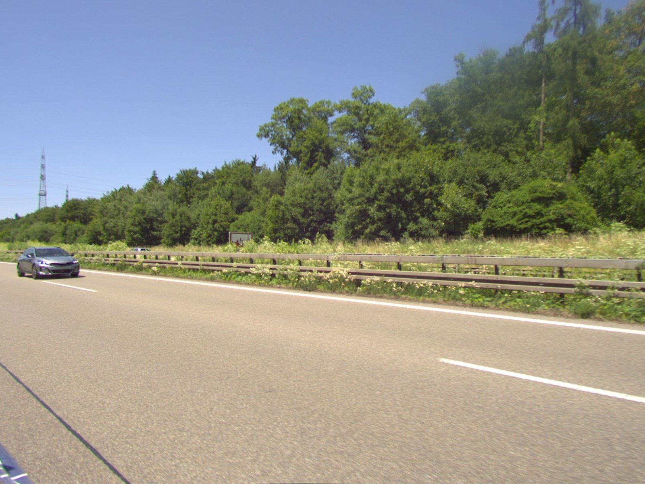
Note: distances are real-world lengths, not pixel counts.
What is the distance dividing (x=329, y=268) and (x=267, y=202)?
53422mm

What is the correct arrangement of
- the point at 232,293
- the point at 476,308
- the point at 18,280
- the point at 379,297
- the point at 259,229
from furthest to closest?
1. the point at 259,229
2. the point at 18,280
3. the point at 232,293
4. the point at 379,297
5. the point at 476,308

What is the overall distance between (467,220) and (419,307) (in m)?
33.2

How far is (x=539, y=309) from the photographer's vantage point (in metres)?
8.59

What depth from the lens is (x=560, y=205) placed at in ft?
111

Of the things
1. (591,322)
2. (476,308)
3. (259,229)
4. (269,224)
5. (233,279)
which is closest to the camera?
(591,322)

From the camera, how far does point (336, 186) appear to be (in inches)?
2286

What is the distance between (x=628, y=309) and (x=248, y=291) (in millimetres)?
9691

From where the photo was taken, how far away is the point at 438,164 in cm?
4381

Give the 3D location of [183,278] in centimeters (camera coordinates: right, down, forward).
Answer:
(-621, 158, 1766)

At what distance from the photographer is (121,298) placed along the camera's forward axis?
11.3 meters

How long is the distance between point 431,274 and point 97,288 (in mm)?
11606

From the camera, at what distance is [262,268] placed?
14.5m

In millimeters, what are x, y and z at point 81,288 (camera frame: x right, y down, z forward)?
(-8871, 1646, 14419)

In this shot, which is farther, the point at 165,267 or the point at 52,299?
the point at 165,267

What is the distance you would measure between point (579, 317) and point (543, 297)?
861 millimetres

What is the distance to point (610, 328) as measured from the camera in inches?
280

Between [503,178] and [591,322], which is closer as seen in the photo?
[591,322]

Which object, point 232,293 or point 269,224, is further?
point 269,224

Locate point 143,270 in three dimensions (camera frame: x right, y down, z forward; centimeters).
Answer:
(-947, 144, 2091)

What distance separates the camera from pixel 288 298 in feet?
36.7

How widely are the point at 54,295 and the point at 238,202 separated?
56.3 meters

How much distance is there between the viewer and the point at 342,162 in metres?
61.1
